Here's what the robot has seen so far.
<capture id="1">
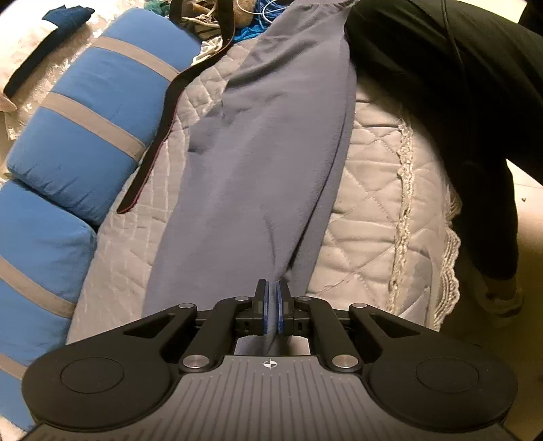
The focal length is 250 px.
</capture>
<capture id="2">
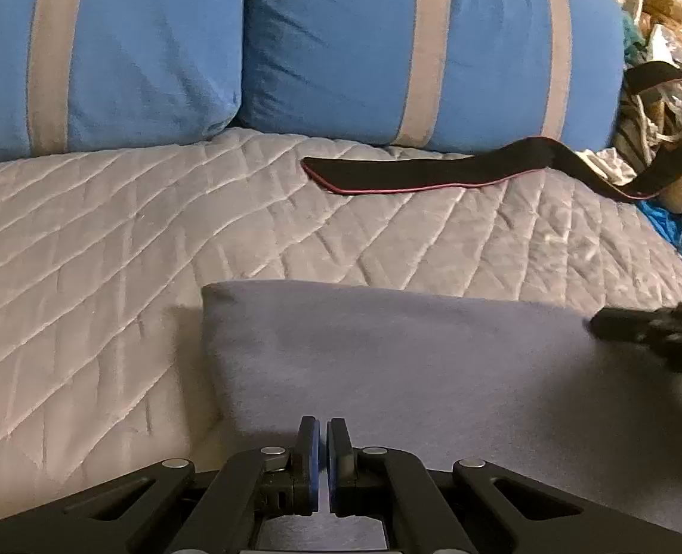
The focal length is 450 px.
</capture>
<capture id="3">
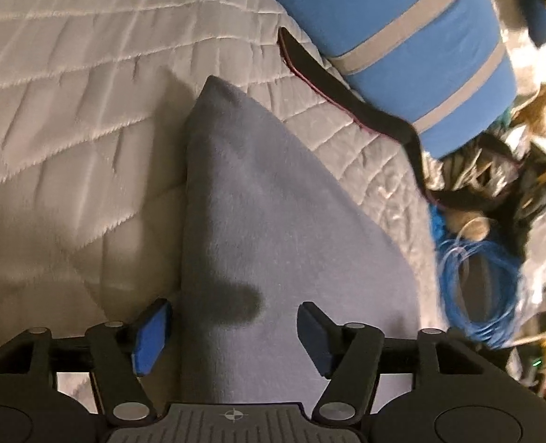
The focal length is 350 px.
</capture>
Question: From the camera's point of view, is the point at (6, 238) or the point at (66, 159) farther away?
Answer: point at (66, 159)

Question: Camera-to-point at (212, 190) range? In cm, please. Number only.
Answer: 17.1

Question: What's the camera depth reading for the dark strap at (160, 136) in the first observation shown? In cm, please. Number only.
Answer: 50.7

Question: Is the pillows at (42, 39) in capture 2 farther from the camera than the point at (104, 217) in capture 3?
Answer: Yes.

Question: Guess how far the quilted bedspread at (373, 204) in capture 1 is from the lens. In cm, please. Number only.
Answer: 19.0

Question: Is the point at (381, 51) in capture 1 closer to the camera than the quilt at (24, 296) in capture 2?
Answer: Yes.

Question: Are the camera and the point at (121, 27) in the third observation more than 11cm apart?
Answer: Yes.

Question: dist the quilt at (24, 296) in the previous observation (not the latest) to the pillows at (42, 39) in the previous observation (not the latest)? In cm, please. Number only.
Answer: 26.1

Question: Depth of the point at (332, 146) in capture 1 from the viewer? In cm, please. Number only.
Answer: 21.9

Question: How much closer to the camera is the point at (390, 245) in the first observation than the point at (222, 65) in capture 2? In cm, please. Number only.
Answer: 23.6

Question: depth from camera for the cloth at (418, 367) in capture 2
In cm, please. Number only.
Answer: 20.3

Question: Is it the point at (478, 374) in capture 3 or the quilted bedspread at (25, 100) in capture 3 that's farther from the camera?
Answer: quilted bedspread at (25, 100) in capture 3

